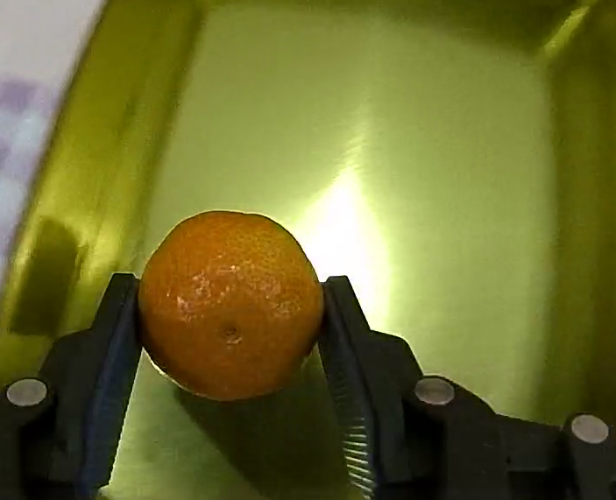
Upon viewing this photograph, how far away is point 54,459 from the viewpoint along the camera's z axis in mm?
71

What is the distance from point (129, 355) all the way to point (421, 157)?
119mm

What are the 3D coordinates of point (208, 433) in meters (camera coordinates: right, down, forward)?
(-0.029, 0.058, 0.159)

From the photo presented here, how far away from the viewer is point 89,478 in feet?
0.239

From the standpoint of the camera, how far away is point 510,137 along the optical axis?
18.2cm

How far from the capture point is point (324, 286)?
12.0cm

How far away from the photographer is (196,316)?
0.334 ft

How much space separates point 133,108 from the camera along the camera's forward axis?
0.548 feet

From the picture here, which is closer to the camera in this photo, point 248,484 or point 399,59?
point 248,484

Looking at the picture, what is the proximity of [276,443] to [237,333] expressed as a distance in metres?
0.072

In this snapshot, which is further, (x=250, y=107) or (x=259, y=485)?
(x=250, y=107)

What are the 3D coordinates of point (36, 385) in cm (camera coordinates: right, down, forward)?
(-4.3, 2.4, 8.0)

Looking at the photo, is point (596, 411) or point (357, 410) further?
point (596, 411)

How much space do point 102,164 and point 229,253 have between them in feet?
0.233

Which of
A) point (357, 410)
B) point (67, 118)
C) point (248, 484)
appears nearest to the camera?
point (357, 410)

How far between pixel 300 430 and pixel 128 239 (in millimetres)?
82

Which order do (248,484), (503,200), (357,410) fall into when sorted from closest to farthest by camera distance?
(357,410)
(248,484)
(503,200)

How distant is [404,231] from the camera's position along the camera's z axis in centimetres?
17.4

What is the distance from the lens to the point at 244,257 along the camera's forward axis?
0.106m

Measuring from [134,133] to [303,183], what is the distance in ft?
0.193

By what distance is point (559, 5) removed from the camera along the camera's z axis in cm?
19.5

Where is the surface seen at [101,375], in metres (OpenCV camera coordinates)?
(-0.034, 0.022, 0.086)

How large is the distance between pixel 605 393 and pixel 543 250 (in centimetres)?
5.6
